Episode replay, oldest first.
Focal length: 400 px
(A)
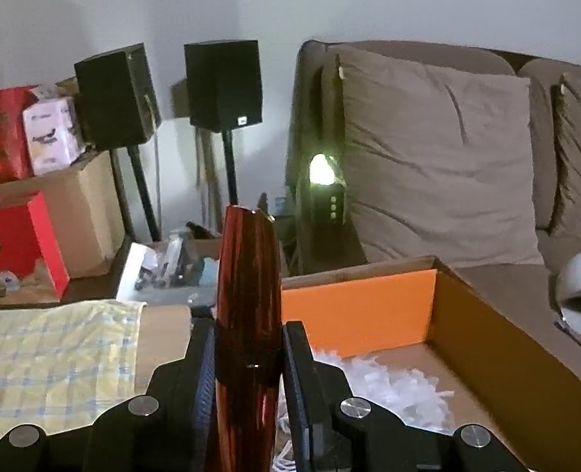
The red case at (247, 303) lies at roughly 109 mm from the camera.
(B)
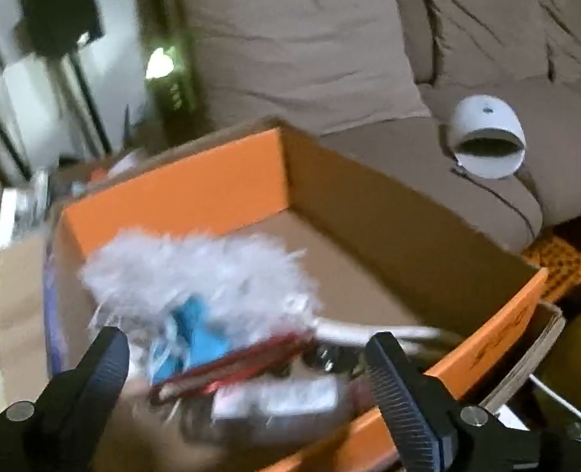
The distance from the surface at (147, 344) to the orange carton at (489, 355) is 226 mm.
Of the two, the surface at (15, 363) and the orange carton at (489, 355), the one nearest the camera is the orange carton at (489, 355).
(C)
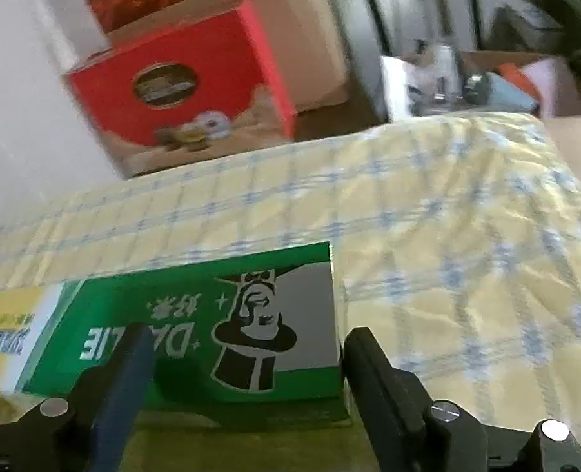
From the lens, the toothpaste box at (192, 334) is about 121 mm away.
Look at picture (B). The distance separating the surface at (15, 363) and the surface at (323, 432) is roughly 257 mm.
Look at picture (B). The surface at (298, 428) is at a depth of 209 mm.
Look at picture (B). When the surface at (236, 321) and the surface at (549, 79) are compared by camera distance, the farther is the surface at (549, 79).
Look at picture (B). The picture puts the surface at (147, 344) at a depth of 268 mm.
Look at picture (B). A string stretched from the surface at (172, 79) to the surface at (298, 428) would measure 537 mm.
